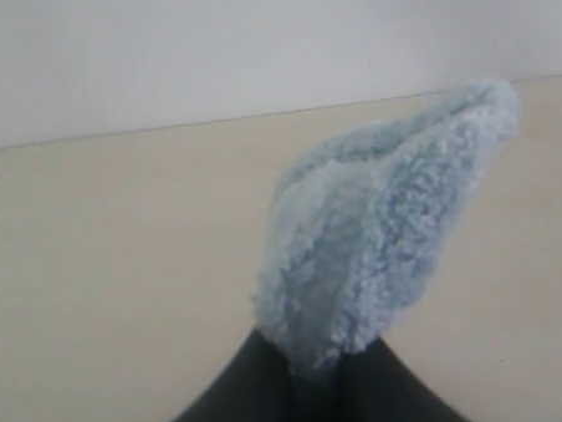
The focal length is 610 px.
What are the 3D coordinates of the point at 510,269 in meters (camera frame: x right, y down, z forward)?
(0.196, 0.050, 0.517)

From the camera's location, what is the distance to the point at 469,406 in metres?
0.437

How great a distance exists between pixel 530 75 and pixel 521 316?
0.345 metres

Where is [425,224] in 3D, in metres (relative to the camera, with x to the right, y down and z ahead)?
(0.024, 0.002, 0.100)

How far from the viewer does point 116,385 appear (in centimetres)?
49.9

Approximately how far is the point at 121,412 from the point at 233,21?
400 mm

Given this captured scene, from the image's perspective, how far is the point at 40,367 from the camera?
0.523 m

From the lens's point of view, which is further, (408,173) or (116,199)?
(116,199)

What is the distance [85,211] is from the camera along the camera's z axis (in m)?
0.664

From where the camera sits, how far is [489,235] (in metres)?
0.548

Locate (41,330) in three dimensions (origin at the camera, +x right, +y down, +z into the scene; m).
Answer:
(-0.210, 0.105, 0.552)

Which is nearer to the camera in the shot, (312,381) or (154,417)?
(312,381)

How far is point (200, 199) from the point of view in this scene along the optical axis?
65.1 cm

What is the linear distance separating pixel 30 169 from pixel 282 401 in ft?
2.361

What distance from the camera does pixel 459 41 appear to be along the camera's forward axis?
67.3 centimetres

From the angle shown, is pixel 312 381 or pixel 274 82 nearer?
pixel 312 381

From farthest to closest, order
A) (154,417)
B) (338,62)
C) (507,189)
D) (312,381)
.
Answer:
(338,62)
(507,189)
(154,417)
(312,381)

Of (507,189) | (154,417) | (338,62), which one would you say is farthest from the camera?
(338,62)

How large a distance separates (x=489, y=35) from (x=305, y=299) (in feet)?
2.116

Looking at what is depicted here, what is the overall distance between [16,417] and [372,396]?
48.5 cm

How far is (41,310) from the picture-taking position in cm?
57.0

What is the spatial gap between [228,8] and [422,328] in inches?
14.90

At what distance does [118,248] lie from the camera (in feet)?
2.013
